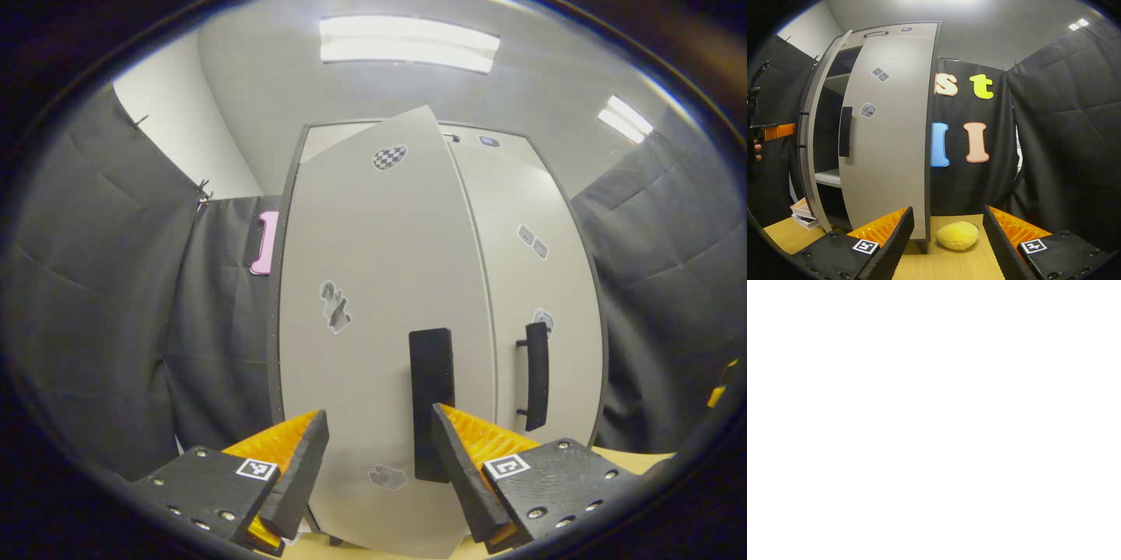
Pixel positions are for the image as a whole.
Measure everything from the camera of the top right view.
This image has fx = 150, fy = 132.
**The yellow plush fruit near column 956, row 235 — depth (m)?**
About 0.508 m

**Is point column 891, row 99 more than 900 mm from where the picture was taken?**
No

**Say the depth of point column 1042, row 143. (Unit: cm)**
About 68.3 cm

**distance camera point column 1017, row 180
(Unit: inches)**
About 35.0 in

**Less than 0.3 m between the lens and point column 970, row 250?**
No

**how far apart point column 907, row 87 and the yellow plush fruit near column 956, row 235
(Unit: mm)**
About 681 mm

